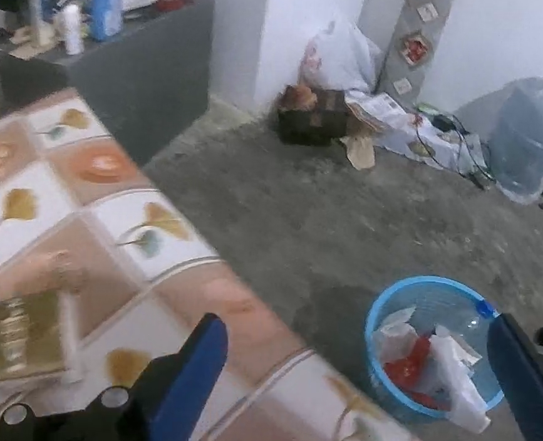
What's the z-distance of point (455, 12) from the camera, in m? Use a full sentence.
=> The z-distance from the camera to point (455, 12) is 1.088 m.
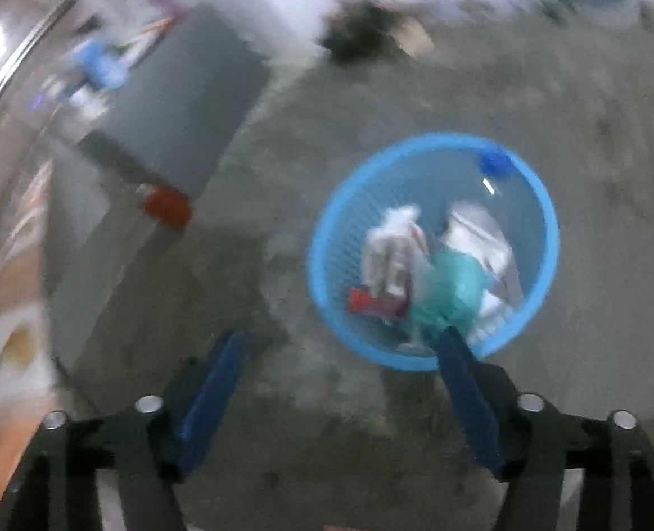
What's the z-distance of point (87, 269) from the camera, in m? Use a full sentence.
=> The z-distance from the camera to point (87, 269) is 1.338 m.
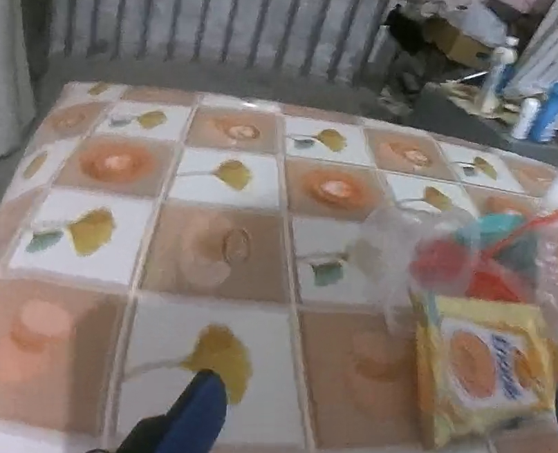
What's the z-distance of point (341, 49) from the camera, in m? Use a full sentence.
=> The z-distance from the camera to point (341, 49) is 2.103 m.
